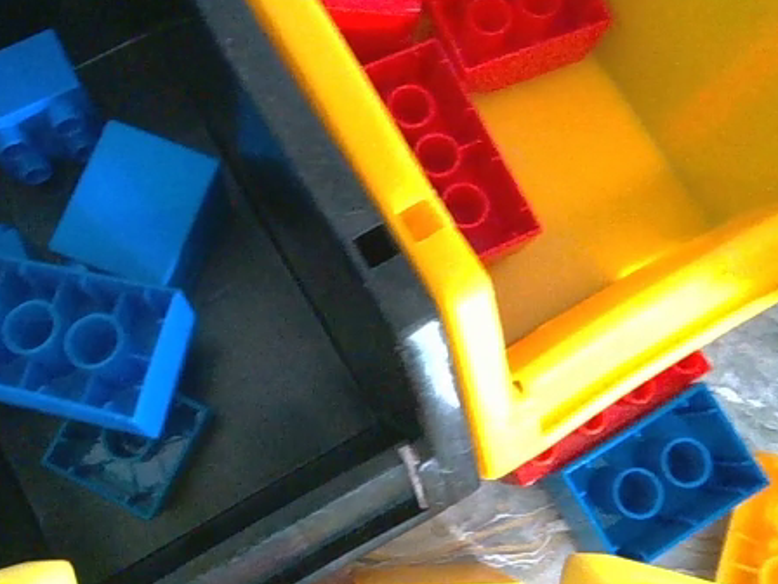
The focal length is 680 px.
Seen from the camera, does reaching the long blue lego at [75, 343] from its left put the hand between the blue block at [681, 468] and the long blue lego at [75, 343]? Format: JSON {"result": "no"}
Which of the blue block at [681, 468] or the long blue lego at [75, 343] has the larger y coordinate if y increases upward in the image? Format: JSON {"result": "the long blue lego"}
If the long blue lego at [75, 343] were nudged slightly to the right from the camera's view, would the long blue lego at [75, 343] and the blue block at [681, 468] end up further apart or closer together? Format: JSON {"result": "closer together"}
